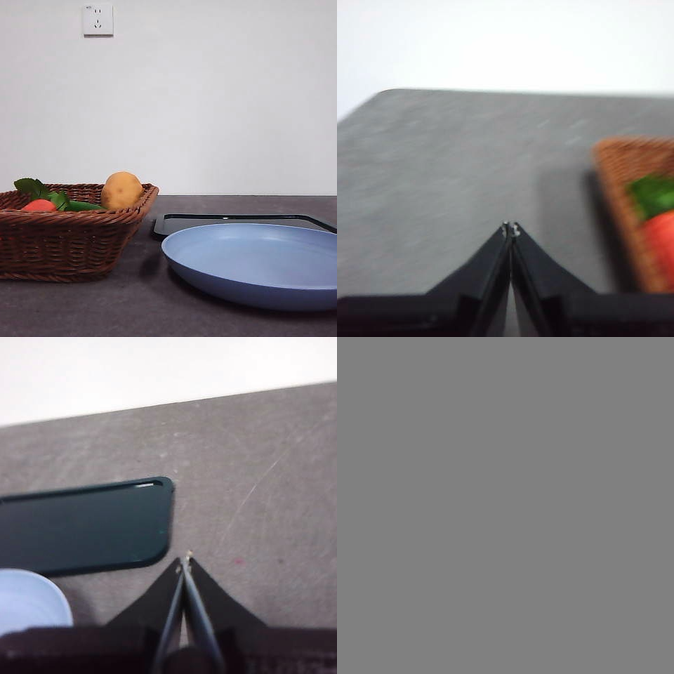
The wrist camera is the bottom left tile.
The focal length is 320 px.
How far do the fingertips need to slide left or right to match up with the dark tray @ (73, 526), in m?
0.126 m left.

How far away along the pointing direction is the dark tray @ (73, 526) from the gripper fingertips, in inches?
8.8 in.

